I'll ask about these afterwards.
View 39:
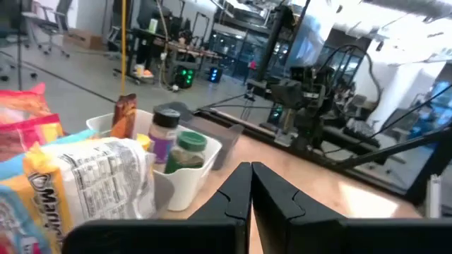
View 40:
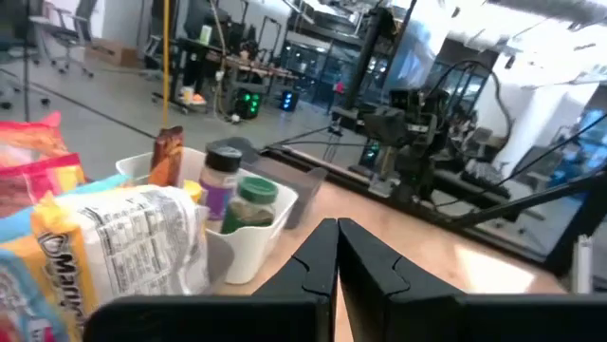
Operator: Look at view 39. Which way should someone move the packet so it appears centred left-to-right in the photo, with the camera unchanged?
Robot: right
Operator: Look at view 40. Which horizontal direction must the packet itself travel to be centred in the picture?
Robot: right
